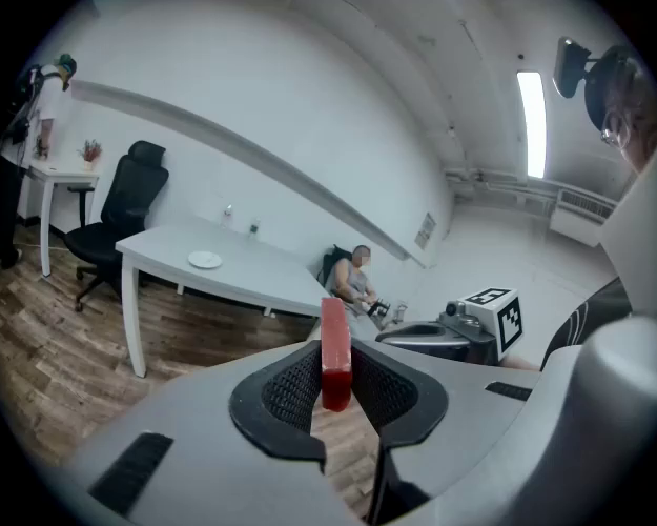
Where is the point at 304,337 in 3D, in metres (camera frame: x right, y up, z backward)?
(-0.264, -0.806, -1.619)

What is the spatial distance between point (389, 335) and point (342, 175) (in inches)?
62.99

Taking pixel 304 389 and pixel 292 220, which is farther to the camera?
pixel 292 220

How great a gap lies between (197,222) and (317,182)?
1058 millimetres

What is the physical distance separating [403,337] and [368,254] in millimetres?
1512

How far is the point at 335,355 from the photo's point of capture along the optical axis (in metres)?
0.09

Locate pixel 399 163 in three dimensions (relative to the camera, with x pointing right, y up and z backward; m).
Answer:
(0.903, 1.269, -1.726)

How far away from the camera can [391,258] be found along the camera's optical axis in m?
2.42

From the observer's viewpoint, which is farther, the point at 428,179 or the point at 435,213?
the point at 435,213

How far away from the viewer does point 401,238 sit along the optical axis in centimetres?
217.3

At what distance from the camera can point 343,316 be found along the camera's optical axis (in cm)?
11.3

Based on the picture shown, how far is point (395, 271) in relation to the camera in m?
2.59

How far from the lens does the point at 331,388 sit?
88mm

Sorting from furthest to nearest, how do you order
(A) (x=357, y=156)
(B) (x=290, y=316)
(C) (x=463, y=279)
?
1. (C) (x=463, y=279)
2. (B) (x=290, y=316)
3. (A) (x=357, y=156)

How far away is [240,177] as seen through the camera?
1182 millimetres

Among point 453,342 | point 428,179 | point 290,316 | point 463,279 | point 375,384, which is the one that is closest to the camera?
point 375,384

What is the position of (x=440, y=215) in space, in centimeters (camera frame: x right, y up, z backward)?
(210.4, 90.5, -254.1)

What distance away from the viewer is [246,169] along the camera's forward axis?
1.18 meters

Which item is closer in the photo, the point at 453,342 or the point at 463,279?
the point at 453,342

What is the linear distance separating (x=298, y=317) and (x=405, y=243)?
1.86 m

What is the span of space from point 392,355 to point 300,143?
1.57 metres

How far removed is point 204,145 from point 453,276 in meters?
3.88

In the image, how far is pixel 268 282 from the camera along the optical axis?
0.70 metres
